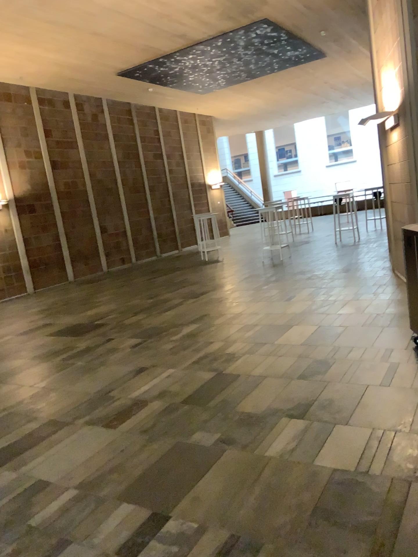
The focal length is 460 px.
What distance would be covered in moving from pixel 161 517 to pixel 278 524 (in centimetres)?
56

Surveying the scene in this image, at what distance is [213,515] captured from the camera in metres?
2.16

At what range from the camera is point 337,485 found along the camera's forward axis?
2.24m

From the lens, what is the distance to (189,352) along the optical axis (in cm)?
463

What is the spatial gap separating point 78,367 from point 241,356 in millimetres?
1653

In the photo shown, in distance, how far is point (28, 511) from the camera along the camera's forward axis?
7.96ft

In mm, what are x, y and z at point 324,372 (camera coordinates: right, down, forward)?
(899, 747, 3627)

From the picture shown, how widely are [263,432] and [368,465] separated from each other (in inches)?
26.6

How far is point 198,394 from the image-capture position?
3582 mm

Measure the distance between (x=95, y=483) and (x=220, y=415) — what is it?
3.09ft

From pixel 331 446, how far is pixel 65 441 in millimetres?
1735

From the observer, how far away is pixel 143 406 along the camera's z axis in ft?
11.5

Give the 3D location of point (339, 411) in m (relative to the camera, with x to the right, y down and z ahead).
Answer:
(0.83, 0.86, 2.97)

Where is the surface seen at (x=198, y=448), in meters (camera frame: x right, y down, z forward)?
(-0.07, 1.03, 2.78)

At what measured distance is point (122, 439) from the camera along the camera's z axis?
302 centimetres

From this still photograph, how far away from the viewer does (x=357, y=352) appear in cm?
393

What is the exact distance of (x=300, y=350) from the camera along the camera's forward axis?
4.20 meters
